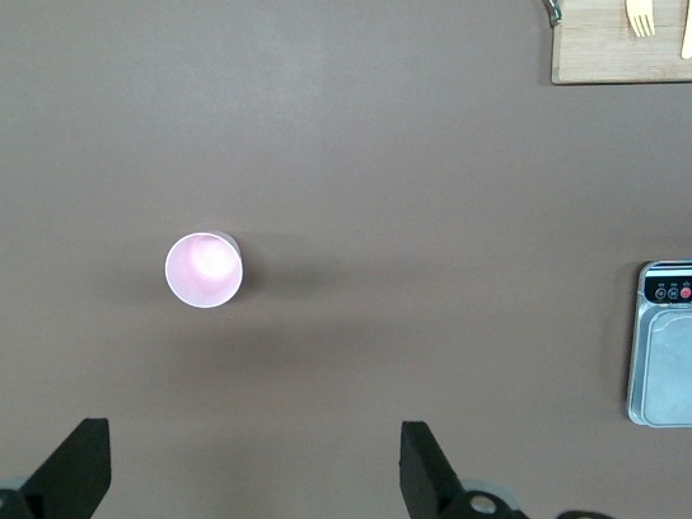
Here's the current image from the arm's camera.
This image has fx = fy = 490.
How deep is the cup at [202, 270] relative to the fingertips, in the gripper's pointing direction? About 39.1 centimeters along the axis.
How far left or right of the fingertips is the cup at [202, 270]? 8.7 centimeters left, roughly.
